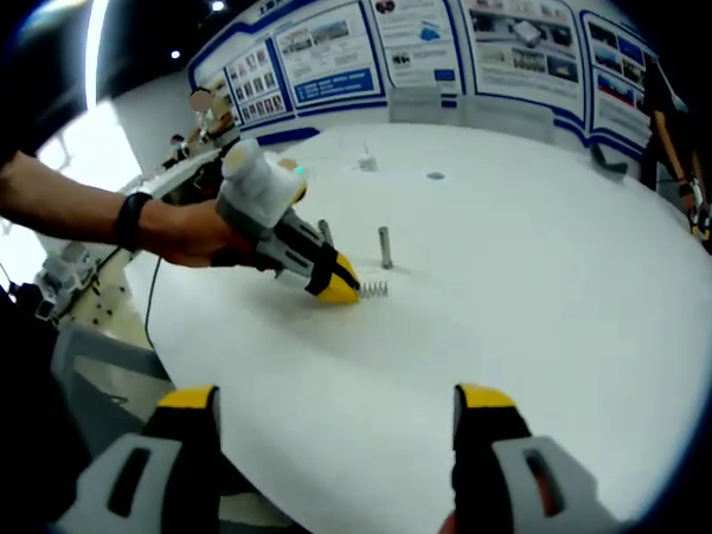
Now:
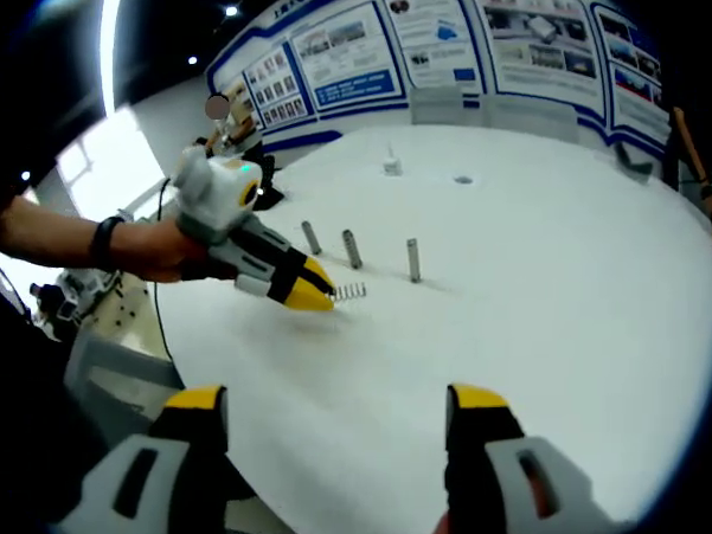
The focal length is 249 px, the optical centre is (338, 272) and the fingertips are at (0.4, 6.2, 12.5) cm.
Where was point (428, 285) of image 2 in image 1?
[401, 273]
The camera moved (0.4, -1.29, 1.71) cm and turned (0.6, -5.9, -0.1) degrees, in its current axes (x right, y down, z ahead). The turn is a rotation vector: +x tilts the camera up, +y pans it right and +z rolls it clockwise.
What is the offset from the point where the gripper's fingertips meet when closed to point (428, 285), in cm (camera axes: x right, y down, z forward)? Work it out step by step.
Same point in image 1: (401, 273)
Lens distortion: too large to triangulate
Depth by eye ≈ 28.2 cm
Right of the camera ≈ 10.7 cm
Down from the camera ≈ 1.7 cm
From the fingertips = (right, down, depth) − fingertips = (10.7, 1.7, 28.2) − (0.4, 6.2, 12.5) = (10.3, -4.5, 15.7) cm
Between the fingers? no
